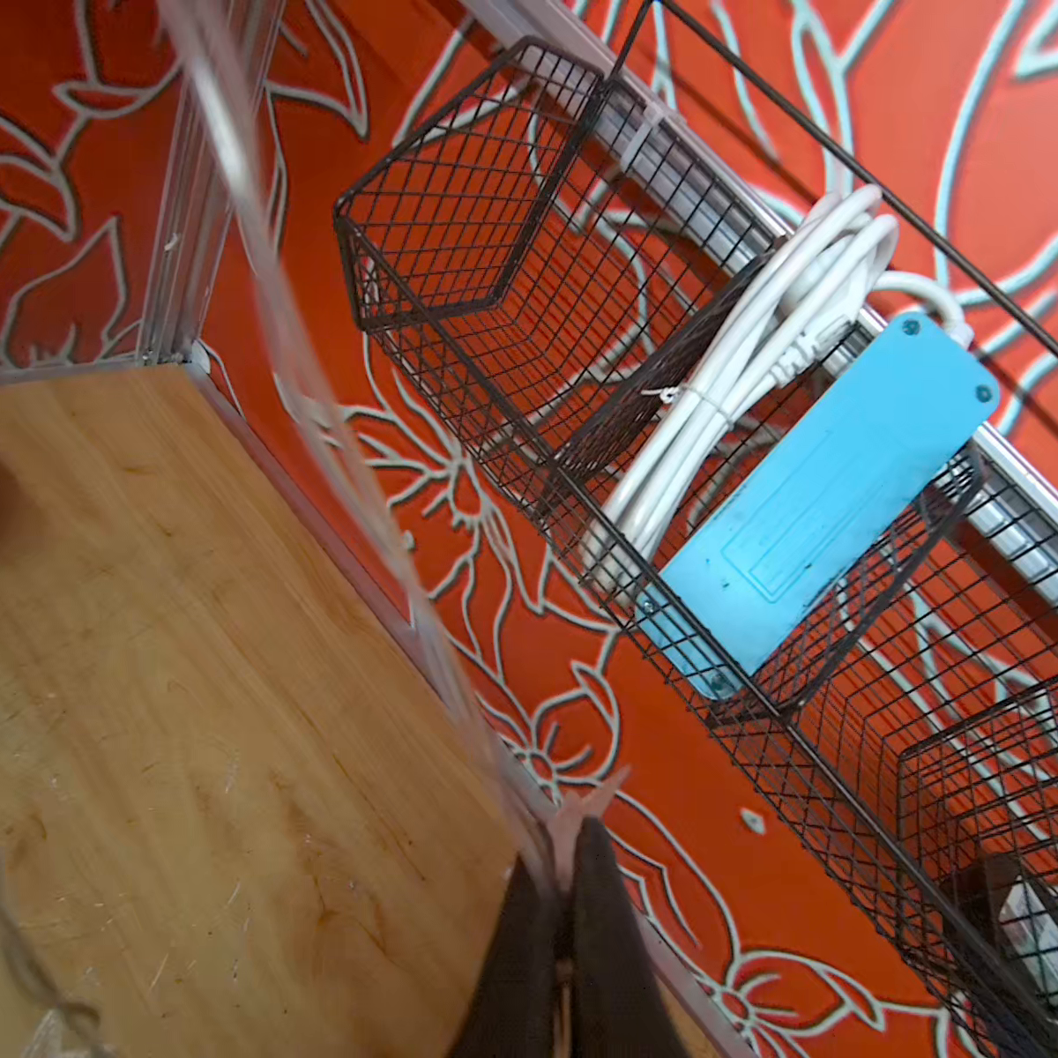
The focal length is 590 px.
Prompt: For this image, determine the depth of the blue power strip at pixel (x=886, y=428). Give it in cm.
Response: About 23 cm.

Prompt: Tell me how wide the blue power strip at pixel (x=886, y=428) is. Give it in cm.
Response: Looks like 5 cm.

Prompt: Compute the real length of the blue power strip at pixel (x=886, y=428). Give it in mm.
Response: Looks like 142 mm.

